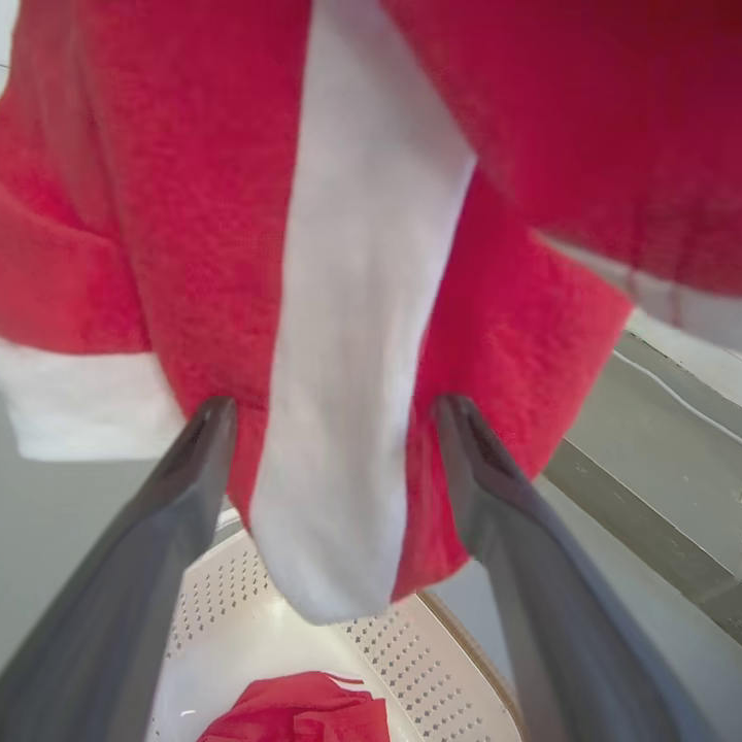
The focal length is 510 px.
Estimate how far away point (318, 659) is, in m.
0.482
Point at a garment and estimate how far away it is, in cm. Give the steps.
Position in the image: (305, 707)
Opposite edges: (233, 706), (384, 706)
Apparent size = 384 - 233 = 151 px
Real size ~ 13.3 cm
Depth = focal length * real size / apparent size = 510 * 13.3 / 151 = 44.9 cm
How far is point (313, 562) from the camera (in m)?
0.127
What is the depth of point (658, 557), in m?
0.599
